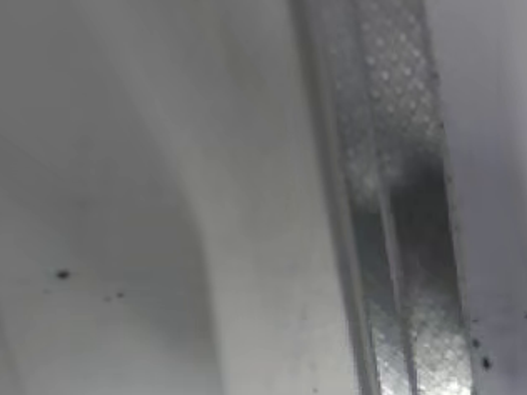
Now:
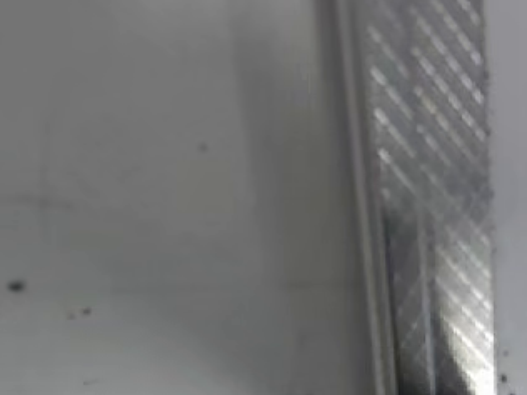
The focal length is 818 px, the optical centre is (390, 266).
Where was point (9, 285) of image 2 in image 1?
[57, 274]
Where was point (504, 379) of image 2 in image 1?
[476, 343]
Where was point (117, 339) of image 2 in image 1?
[149, 313]
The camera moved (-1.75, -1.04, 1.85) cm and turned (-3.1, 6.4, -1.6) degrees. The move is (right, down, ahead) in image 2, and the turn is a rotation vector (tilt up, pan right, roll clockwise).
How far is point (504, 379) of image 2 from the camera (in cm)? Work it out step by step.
Match in image 1: (476, 343)
Lens distortion: small
With the camera's turn undone = (476, 343) rotated by (3.1, -6.4, 1.6) degrees = (383, 299)
Parallax in x = 383 − 504 = -121 px
Pixels from centre = 383 − 390 = -7 px
Depth = (focal length × move right − pixels from centre × move ahead) ÷ parallax = (818 × (-1.75) − (-7) × 1.85) ÷ (-121) = (-1431.5 − (-12.95)) ÷ (-121) = -1418.55 ÷ (-121) = 11.7 cm
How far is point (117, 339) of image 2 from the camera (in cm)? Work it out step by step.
Match in image 1: (149, 313)
Lens distortion: small
With the camera's turn undone = (149, 313) rotated by (3.1, -6.4, 1.6) degrees = (46, 261)
Parallax in y = 261 − 339 = -78 px
Pixels from centre = 261 − 266 = -5 px
Depth = (focal length × move down − pixels from centre × move ahead) ÷ parallax = (818 × (-1.04) − (-5) × 1.85) ÷ (-78) = (-850.72 − (-9.25)) ÷ (-78) = -841.47 ÷ (-78) = 10.8 cm
